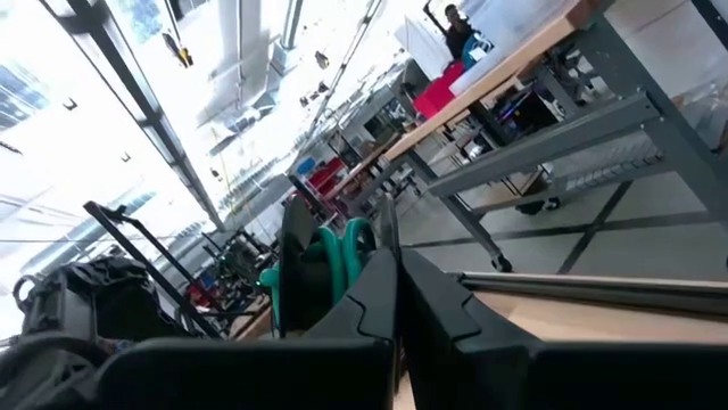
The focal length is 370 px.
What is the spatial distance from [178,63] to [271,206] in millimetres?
2367

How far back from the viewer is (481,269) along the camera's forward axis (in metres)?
2.396

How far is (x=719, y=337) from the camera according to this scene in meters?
0.287

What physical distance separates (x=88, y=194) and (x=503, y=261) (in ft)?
13.525

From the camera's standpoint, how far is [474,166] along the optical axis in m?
1.693

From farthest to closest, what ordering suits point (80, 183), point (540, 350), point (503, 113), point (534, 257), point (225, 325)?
point (80, 183), point (503, 113), point (225, 325), point (534, 257), point (540, 350)

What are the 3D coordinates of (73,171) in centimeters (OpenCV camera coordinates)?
(-270.4, -28.2, 339.3)

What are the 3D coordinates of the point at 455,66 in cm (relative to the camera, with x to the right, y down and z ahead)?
(36.6, -53.0, 143.8)

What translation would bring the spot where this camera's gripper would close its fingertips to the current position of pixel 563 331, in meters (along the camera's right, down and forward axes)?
(0.215, 0.128, 0.299)

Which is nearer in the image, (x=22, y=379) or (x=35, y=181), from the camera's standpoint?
(x=22, y=379)

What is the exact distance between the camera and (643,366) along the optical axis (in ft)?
0.111

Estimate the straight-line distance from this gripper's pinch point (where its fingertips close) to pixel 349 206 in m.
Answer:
5.108

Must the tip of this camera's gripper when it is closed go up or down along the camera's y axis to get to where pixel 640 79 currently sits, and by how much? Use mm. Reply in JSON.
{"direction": "up", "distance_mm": 344}

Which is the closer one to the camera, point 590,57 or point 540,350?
point 540,350

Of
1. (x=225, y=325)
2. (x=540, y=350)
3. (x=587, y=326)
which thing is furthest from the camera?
(x=225, y=325)

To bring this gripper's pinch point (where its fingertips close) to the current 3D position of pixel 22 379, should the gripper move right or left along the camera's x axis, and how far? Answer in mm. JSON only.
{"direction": "left", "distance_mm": 245}

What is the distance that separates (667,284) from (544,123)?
3.062 meters

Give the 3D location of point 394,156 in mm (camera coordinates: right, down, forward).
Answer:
(170, -241, 1969)

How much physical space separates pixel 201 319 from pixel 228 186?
10.516ft

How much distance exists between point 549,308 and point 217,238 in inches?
193.92

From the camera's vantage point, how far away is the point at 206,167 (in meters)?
4.926

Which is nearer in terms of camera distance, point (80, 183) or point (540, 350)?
point (540, 350)

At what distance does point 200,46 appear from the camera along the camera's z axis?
10.921ft

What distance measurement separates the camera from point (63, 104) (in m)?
2.677

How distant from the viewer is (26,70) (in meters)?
2.276

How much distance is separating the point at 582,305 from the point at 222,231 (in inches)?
195.12

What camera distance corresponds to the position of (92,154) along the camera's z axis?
11.179ft
